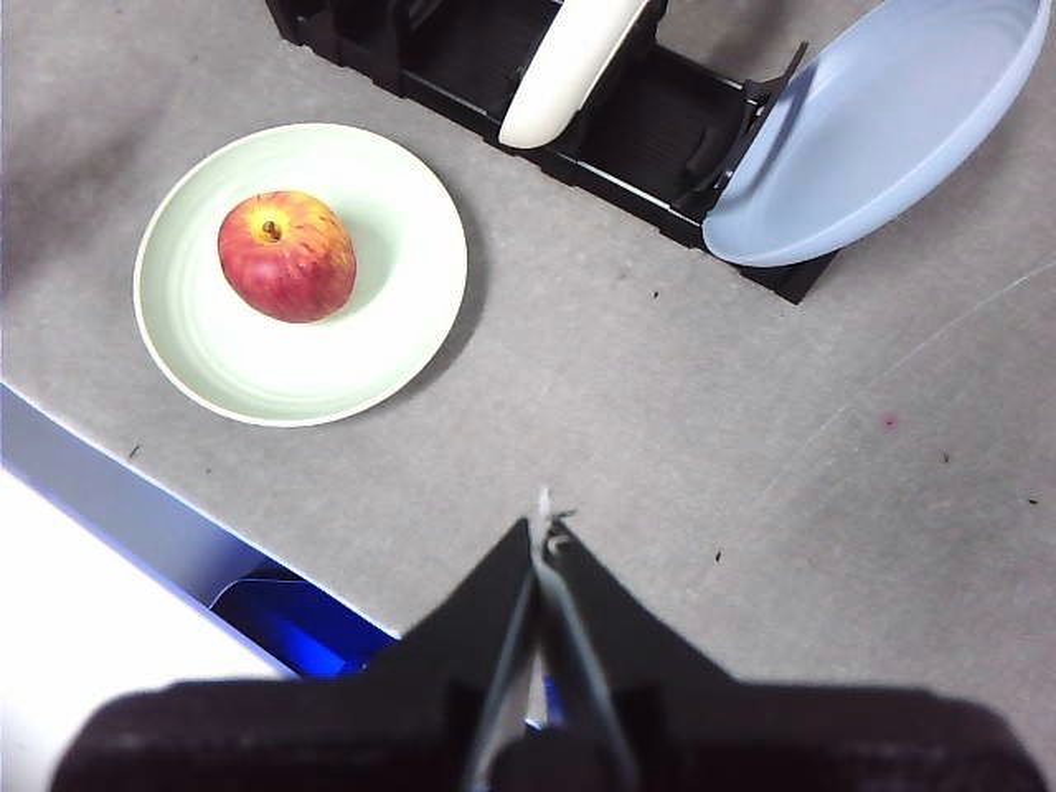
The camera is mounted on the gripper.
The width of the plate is 7.7 inches.
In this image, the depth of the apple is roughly 15.8 inches.
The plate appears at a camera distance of 18.4 inches.
